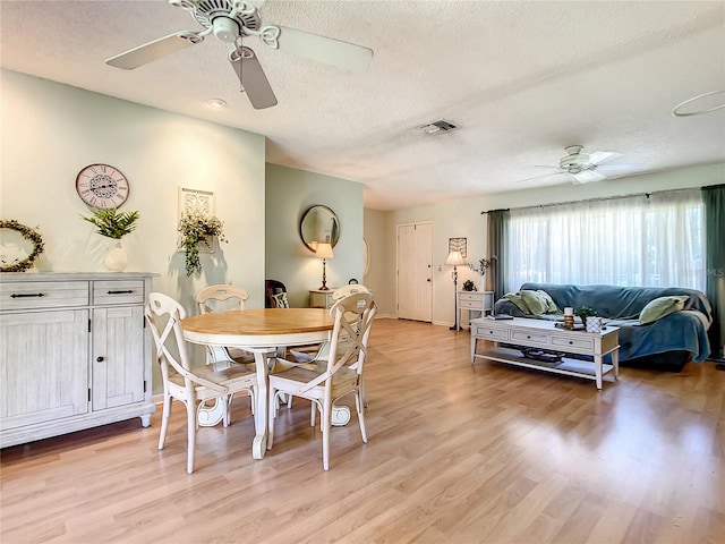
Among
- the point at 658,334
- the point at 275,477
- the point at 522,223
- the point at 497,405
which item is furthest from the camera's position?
the point at 522,223

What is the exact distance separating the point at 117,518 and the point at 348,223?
4672mm

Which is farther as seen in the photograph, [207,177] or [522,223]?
[522,223]

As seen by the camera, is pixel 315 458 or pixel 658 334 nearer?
pixel 315 458

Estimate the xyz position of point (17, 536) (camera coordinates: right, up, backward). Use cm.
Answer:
(-144, -110, -158)

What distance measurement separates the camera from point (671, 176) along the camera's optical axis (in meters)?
5.06

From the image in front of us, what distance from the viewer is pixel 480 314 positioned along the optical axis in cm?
675

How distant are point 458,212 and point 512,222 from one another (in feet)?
3.74

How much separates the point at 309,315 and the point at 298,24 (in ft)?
5.91

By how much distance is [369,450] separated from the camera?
91.8 inches

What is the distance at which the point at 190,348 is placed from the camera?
3432 mm

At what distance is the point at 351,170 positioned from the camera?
527 cm

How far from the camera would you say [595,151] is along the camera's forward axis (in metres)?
4.22

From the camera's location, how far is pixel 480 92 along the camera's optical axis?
286 cm

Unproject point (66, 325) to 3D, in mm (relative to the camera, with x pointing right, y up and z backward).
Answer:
(-1884, -342, -2400)

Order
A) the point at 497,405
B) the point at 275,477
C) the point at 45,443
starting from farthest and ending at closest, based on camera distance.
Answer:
1. the point at 497,405
2. the point at 45,443
3. the point at 275,477

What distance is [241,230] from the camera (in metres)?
3.70

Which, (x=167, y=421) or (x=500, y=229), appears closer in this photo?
(x=167, y=421)

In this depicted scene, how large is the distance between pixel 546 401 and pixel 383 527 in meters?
2.14

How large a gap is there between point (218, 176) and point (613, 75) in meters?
3.25

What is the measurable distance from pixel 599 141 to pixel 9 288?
5038 mm

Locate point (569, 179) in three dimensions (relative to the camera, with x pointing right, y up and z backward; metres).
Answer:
(3.00, 1.34, -5.48)

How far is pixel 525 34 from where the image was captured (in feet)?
7.01
